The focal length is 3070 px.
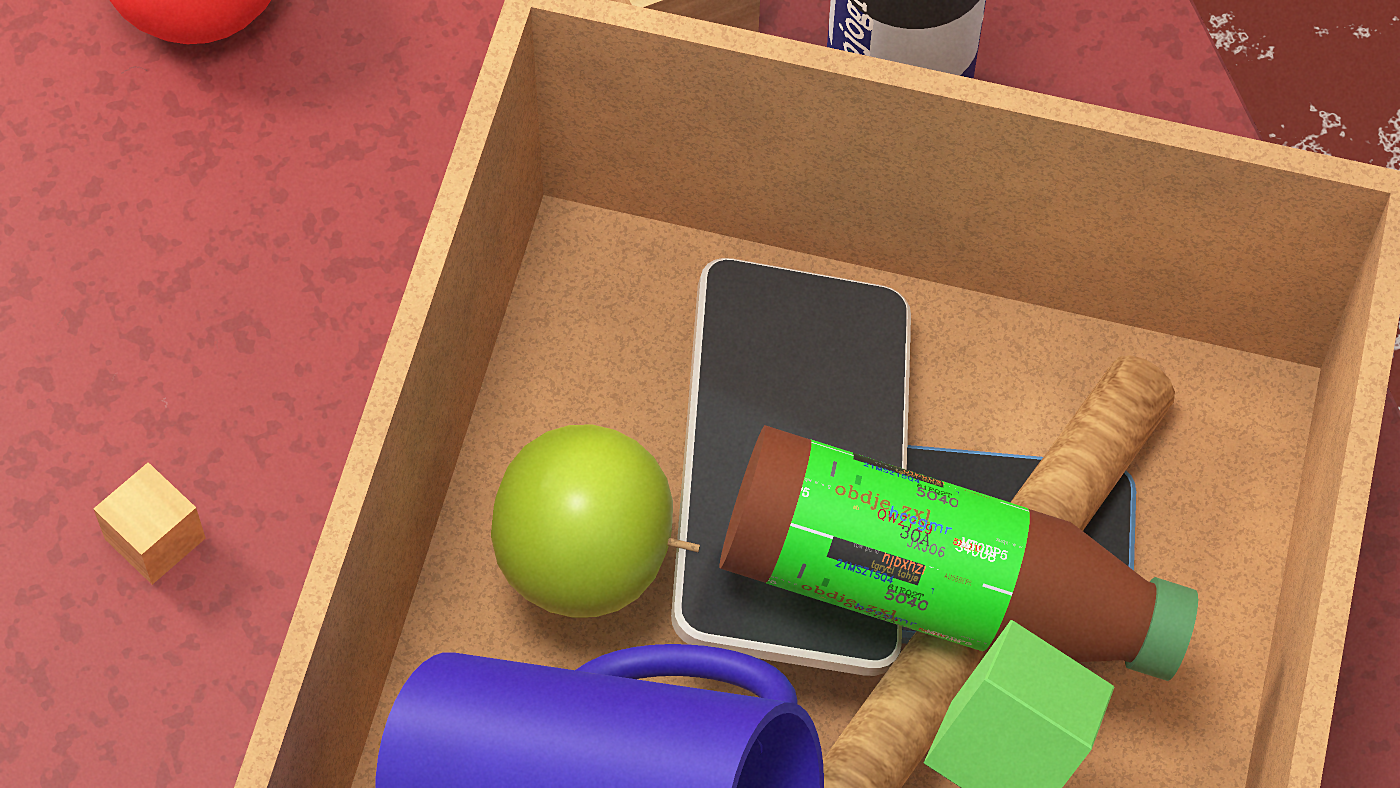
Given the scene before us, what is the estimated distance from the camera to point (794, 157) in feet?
3.414

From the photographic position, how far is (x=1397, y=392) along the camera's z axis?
1.842 m

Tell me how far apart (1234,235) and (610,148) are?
21.6cm

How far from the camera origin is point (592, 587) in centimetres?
96.5

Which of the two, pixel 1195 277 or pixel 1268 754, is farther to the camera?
pixel 1195 277

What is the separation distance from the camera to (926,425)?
106.2 cm

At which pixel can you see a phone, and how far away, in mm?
(802, 385), 1032 mm

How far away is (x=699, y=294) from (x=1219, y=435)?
0.187m

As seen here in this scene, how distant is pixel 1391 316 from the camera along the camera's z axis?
0.950 meters

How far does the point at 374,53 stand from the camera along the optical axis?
1.136 metres

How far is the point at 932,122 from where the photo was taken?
1001 millimetres

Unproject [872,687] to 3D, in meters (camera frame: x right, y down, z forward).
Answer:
(0.057, 0.097, 1.017)

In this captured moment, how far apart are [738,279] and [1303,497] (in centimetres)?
20.4

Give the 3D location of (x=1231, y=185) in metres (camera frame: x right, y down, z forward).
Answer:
(0.171, -0.067, 0.990)

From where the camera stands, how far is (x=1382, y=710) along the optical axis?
1.018m

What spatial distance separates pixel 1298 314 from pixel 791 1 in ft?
0.758

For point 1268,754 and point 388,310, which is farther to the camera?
point 388,310

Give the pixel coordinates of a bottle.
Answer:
(944, 558)

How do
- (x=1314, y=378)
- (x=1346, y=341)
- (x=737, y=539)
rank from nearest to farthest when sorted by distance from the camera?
(x=737, y=539), (x=1346, y=341), (x=1314, y=378)
